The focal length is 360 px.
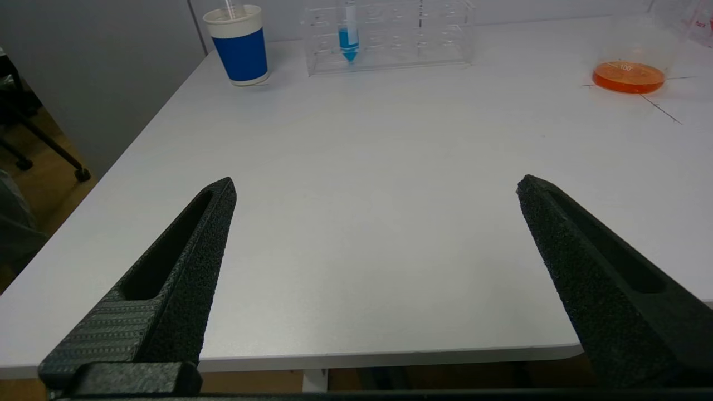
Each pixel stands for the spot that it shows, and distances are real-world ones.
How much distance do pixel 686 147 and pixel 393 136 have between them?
27.1cm

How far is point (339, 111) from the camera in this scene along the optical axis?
17.19 inches

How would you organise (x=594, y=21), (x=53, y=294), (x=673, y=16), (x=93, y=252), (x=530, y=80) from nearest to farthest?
(x=53, y=294), (x=93, y=252), (x=673, y=16), (x=530, y=80), (x=594, y=21)

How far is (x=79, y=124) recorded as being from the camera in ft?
2.884

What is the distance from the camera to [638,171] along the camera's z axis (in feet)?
1.020

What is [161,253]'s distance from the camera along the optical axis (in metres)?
0.086

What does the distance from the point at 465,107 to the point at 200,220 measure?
38.1cm

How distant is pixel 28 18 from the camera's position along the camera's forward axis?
2.304 feet

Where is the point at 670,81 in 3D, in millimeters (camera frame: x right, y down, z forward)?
(381, -140, 427)

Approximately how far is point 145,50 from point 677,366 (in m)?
0.900

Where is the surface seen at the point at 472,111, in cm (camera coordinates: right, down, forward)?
(13.7, -9.8, 41.0)

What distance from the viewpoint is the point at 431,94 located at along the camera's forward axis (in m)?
0.450

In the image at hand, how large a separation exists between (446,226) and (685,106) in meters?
0.323

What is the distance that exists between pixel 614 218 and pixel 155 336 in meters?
0.315

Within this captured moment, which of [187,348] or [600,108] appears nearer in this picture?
[187,348]

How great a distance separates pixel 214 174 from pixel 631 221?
1.200 feet

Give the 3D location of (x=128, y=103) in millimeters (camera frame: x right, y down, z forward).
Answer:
(-523, -219, 832)

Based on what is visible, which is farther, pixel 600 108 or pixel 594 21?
pixel 594 21

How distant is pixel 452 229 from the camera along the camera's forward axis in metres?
0.279

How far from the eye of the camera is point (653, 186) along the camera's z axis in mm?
295

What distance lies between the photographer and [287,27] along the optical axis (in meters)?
0.670

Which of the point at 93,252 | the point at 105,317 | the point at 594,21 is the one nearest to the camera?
the point at 105,317

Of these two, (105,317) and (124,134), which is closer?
(105,317)
